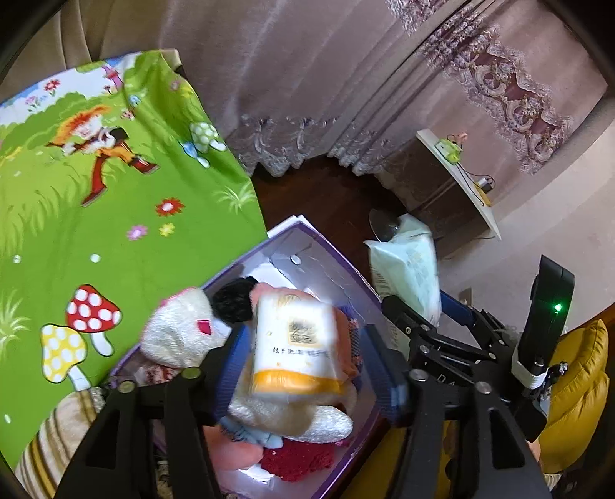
[INFO] distance to the spot at pixel (454,196) minus distance to the spot at pixel (308,99) (m): 0.665
[INFO] distance from the spot at pixel (223,215) to the spot at pixel (190,228) (m): 0.045
[INFO] farther of the spot at pixel (291,142) and the spot at pixel (367,417): spot at pixel (291,142)
[INFO] the spot at pixel (223,215) z-depth (m): 0.270
[INFO] nearer item, the spot at pixel (190,228) vs the spot at pixel (349,385): spot at pixel (190,228)
